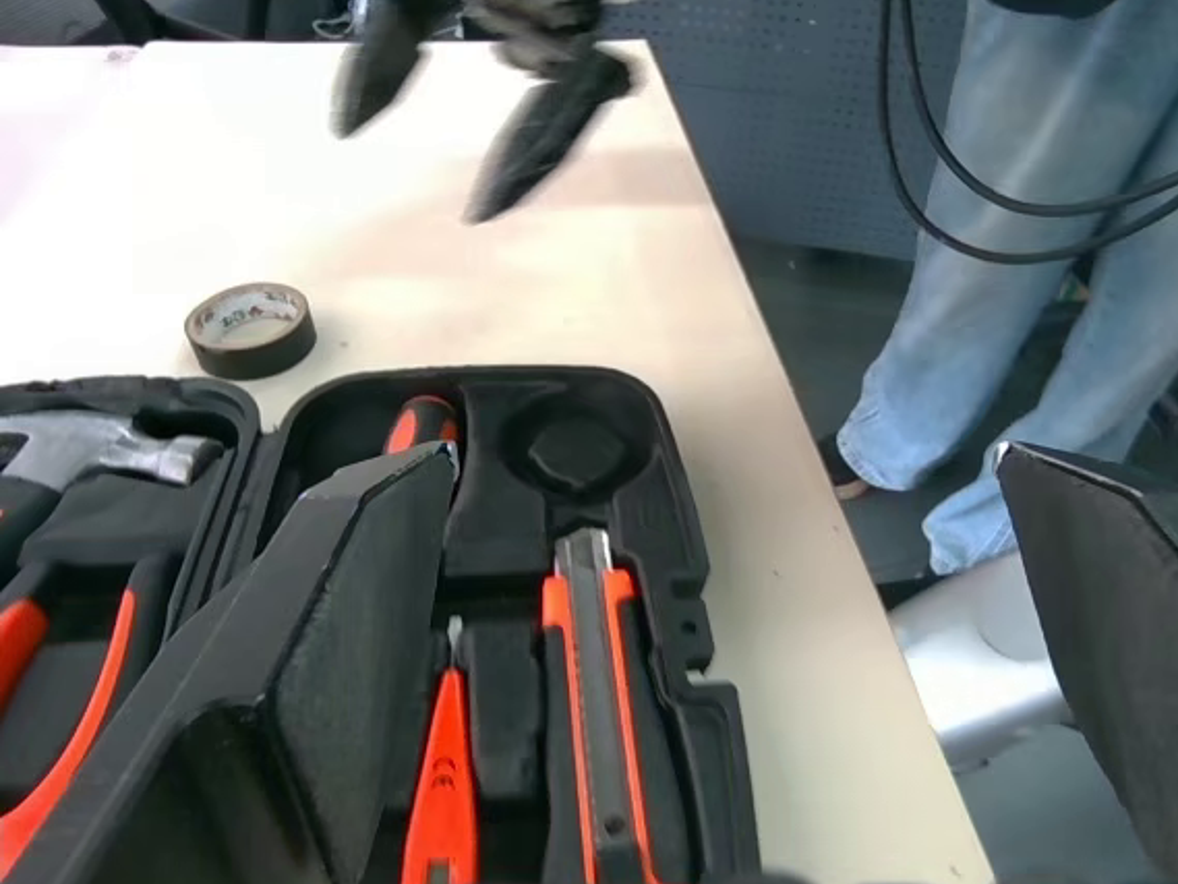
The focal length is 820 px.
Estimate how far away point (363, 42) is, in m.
0.30
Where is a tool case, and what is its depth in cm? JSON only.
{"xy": [568, 448], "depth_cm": 30.1}
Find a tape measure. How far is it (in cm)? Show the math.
Position in the image: (251, 332)
Opposite edges: (191, 346), (311, 316)
Apparent size = √((311 − 191)² + (346 − 316)²) = 124 px
Real size ≈ 5.0 cm
Depth = focal length × real size ÷ apparent size = 820 × 5.0 ÷ 124 = 33.1 cm
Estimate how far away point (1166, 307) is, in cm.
82.7
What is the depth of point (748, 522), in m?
0.30
